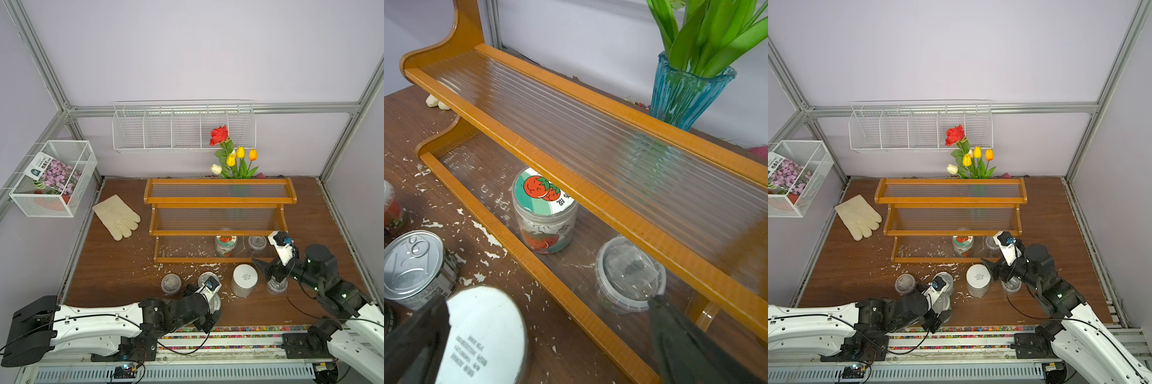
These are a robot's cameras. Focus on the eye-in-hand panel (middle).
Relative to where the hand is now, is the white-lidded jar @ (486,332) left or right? Left.
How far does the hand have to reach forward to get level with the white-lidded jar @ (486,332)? 0.042 metres.
